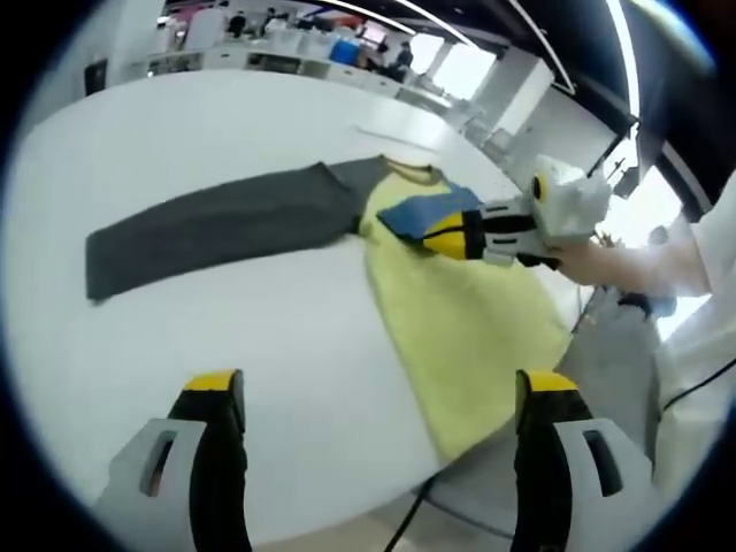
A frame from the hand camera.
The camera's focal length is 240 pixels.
Of pixel (309,229) and pixel (398,192), the one farther from the camera is pixel (398,192).
The camera sees pixel (429,83) at a depth of 367 cm.
The camera sees pixel (224,168) at a depth of 25 cm.
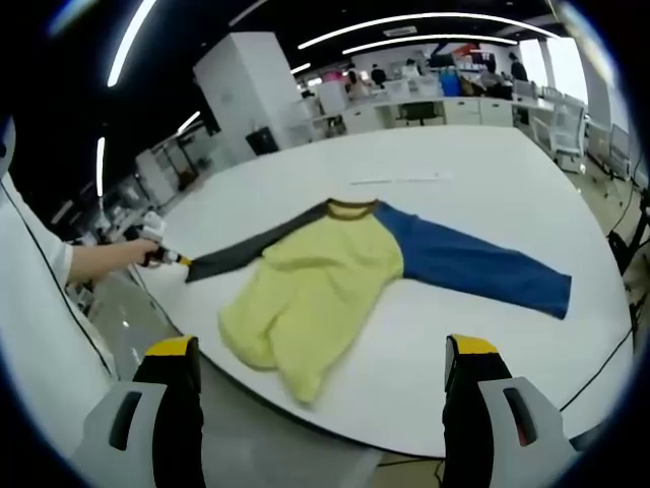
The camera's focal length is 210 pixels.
Of pixel (344,282) and pixel (314,208), the one farther from the camera is pixel (314,208).
The camera sees pixel (264,128) at a depth of 255 cm.
The camera sees pixel (477,220) at a depth of 34 cm.
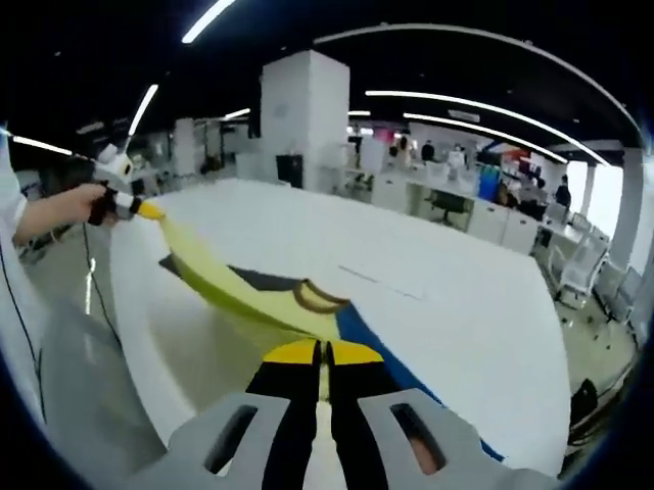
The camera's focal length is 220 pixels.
Of pixel (152,267) and pixel (395,331), the one farther from the camera is pixel (152,267).
The camera sees pixel (275,78) at a depth of 262 cm.
The camera sees pixel (348,178) at a depth of 340 cm.
